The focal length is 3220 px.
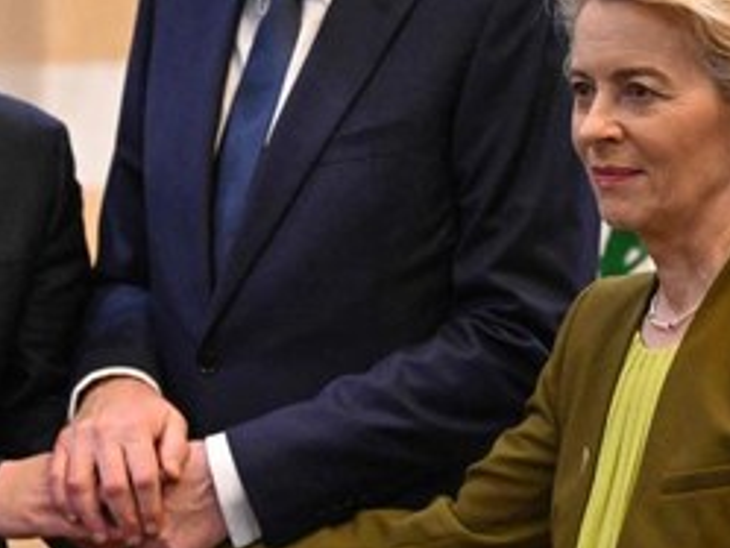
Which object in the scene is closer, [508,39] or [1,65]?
[508,39]

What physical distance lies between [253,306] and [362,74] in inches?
11.4

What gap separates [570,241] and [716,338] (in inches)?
24.9

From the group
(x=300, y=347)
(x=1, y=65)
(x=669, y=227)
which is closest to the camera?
(x=669, y=227)

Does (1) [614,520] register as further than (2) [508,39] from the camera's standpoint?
No

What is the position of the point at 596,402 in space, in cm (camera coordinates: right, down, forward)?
(23, 13, 316)

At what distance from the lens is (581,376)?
3.20m

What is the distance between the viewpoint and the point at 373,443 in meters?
3.56

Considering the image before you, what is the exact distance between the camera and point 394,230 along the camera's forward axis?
11.9 feet

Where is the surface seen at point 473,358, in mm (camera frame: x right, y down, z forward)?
(119, 94, 3564)

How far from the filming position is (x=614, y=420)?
314 centimetres

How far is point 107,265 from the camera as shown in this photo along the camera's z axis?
387 centimetres

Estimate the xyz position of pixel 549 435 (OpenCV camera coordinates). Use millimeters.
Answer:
(189, 165, 3308)

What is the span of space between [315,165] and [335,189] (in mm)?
38

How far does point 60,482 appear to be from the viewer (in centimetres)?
351

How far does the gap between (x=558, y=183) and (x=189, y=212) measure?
43cm

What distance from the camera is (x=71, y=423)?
141 inches

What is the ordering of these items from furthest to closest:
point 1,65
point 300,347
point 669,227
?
point 1,65, point 300,347, point 669,227

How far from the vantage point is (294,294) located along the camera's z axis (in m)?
3.64

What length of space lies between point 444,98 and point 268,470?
47 cm

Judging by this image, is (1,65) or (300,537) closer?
(300,537)

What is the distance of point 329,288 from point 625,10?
70 cm

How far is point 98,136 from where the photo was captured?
7967 mm
